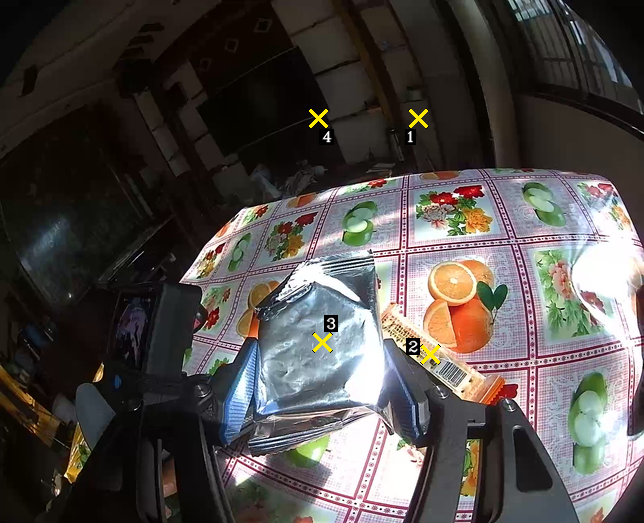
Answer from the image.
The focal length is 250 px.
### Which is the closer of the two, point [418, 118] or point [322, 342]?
Point [322, 342]

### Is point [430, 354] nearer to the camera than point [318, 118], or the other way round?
Point [430, 354]

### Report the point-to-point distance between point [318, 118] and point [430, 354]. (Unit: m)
2.29 m

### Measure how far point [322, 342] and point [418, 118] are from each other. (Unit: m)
2.11 m

